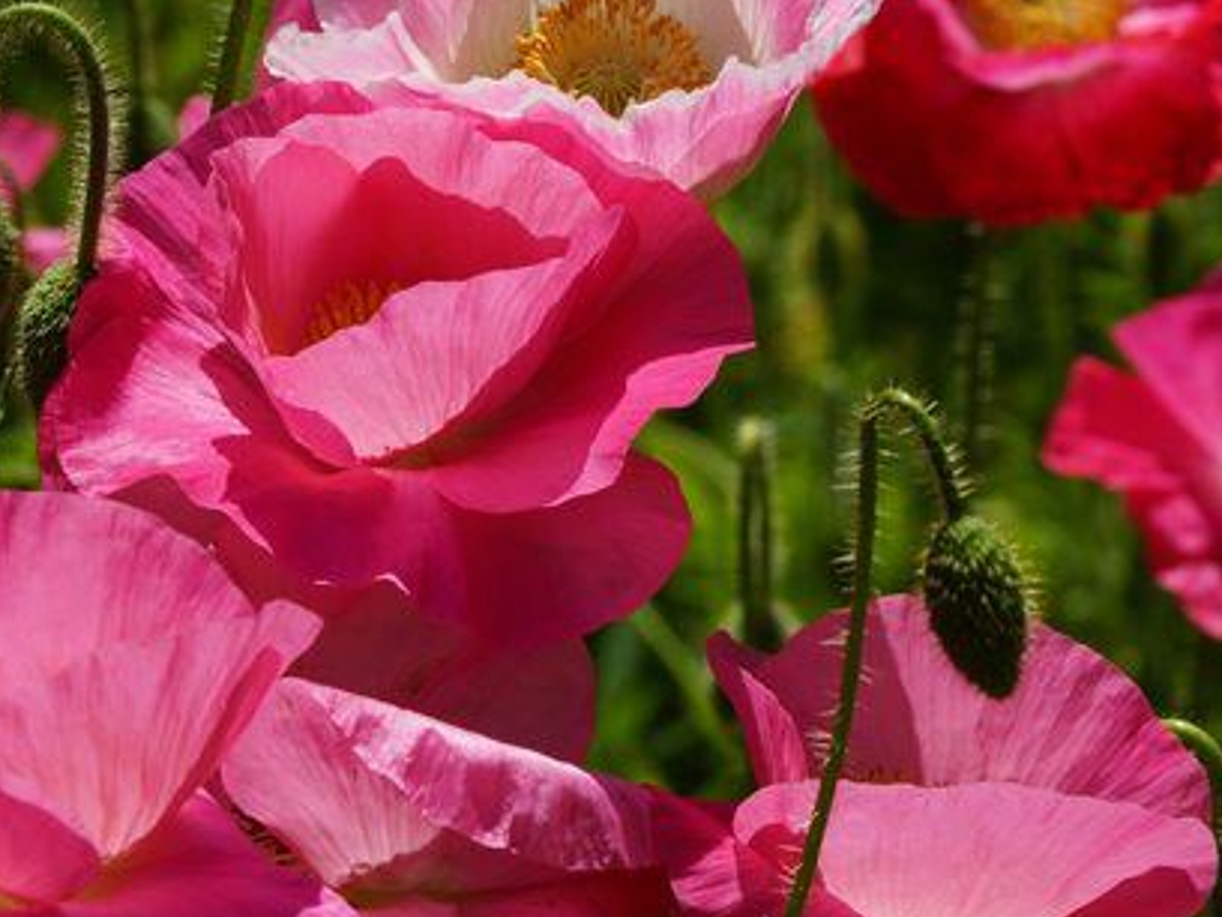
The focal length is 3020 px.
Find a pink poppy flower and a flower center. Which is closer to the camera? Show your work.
Pink poppy flower: pixel (399, 355), depth: about 30.8 cm
Flower center: pixel (612, 49), depth: about 35.9 cm
Comparison: 30.8 < 35.9
Answer: pink poppy flower
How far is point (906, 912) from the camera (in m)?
0.319
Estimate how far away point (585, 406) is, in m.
0.315
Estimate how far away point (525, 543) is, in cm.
31.1
